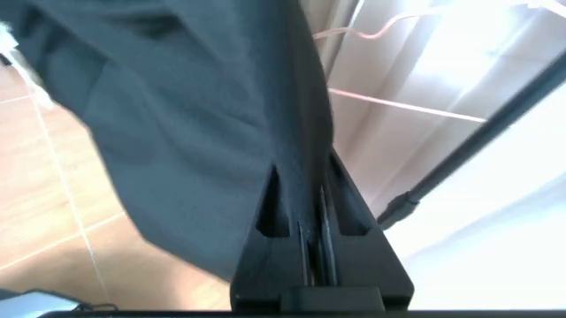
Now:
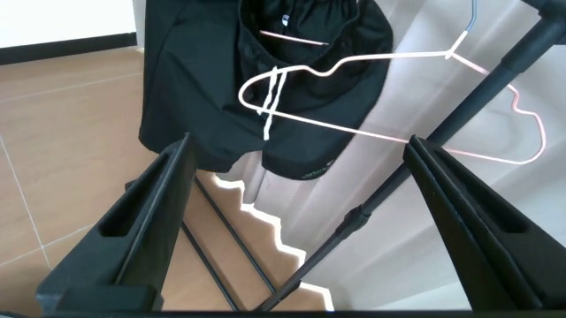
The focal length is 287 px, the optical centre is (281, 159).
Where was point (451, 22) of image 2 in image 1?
out of view
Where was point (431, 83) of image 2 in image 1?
[489, 53]
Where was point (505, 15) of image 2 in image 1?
out of view
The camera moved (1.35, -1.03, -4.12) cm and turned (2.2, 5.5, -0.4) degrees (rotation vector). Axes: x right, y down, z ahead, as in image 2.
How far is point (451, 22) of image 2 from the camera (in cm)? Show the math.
Same point in image 1: out of view, so can't triangulate
Depth ≈ 52.0 cm
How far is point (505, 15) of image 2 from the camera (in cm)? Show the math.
Same point in image 1: out of view, so can't triangulate
Depth ≈ 45.9 cm
